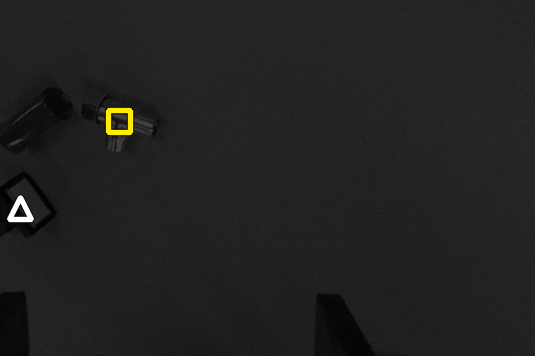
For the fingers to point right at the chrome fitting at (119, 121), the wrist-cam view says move up.
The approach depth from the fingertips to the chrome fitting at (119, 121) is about 0.213 metres.
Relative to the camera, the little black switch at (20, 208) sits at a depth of 0.418 metres.
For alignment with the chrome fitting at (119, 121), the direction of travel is left.
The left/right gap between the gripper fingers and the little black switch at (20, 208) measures 0.145 metres to the left.
